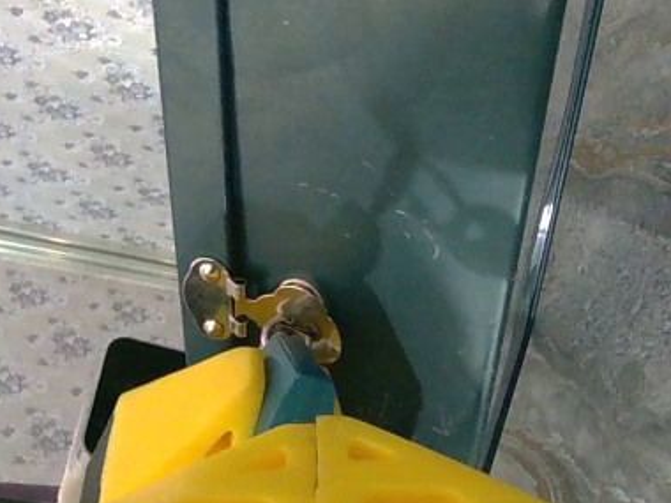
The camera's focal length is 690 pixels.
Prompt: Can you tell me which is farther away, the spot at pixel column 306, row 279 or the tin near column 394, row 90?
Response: The spot at pixel column 306, row 279

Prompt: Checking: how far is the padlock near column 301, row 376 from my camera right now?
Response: Roughly 4.8 inches

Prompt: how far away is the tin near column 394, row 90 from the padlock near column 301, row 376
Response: Roughly 2.1 inches

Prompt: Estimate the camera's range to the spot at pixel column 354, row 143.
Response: Roughly 5.0 inches

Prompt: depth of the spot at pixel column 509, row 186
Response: Roughly 4.7 inches

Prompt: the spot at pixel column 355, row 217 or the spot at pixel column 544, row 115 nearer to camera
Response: The spot at pixel column 544, row 115

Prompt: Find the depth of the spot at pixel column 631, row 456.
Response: Roughly 8.7 inches

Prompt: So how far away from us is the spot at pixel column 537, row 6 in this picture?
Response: Roughly 4.0 inches

